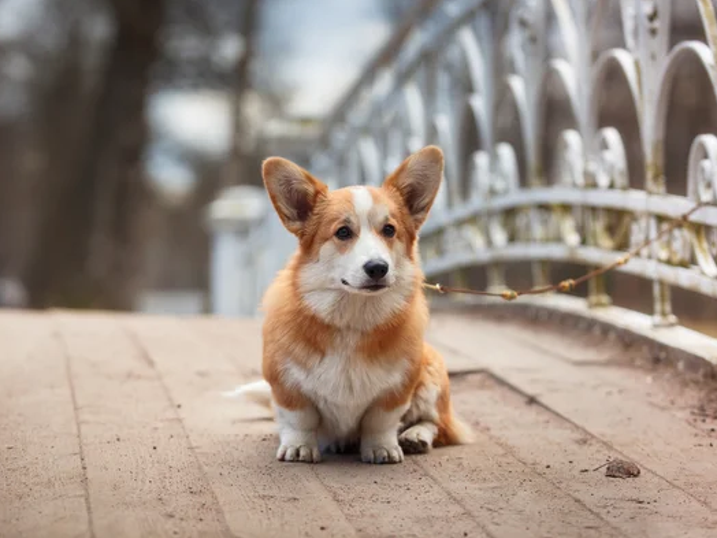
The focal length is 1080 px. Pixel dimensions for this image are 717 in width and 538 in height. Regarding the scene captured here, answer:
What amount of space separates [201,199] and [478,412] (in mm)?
23774

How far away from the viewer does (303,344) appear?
3010 mm

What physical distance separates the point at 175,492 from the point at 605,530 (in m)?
1.01

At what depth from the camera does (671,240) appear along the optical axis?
13.0 feet

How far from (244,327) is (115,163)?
9.43 metres

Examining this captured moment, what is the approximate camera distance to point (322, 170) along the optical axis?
813cm

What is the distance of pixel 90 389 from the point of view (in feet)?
12.5

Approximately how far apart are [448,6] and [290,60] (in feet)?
46.1

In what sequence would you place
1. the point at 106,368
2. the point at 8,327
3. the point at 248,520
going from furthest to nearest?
the point at 8,327 → the point at 106,368 → the point at 248,520

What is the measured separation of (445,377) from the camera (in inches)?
130

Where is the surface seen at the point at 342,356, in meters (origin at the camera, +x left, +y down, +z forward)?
(0.04, 0.24, 3.00)

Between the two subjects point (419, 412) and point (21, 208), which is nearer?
point (419, 412)

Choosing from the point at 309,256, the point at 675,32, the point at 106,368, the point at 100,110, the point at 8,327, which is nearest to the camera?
the point at 309,256

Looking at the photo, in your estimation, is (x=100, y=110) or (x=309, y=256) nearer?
(x=309, y=256)

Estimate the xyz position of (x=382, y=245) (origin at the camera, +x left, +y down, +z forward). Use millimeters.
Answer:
(-66, -64, 2976)

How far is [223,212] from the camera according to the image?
370 inches

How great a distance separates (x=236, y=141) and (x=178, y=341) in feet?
40.7

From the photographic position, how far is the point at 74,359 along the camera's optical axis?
4389 millimetres

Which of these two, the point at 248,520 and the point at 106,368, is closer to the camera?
the point at 248,520

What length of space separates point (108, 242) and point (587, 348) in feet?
35.3

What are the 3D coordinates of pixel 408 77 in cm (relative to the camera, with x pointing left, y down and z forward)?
(-30, -114, 645)

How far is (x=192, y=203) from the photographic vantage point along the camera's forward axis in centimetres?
2872

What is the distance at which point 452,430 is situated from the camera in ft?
10.6
